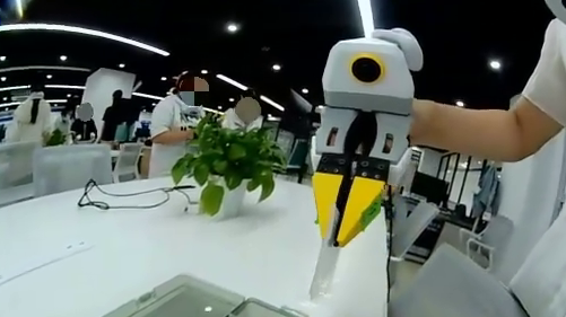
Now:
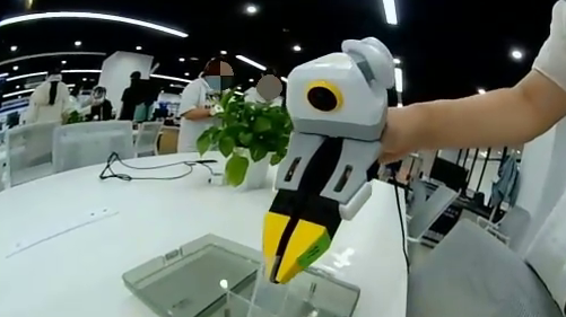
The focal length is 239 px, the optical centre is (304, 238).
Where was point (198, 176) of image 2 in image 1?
[174, 204]
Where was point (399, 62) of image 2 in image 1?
hidden
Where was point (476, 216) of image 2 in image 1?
[458, 228]
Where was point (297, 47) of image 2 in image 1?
[277, 67]
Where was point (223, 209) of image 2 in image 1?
[198, 241]
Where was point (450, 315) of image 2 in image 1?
out of view
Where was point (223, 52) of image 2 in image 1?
[203, 71]
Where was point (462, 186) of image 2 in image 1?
[443, 199]
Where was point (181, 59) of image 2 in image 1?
[163, 78]
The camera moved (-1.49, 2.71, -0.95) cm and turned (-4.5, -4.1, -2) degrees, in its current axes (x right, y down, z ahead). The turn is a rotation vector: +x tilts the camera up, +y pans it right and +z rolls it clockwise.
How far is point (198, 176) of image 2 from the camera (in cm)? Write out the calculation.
Match in image 1: (174, 204)
Lens distortion: too large to triangulate
Depth: about 75.9 cm
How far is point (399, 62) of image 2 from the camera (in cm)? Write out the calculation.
Match in image 1: hidden, so can't triangulate
Depth: about 317.0 cm
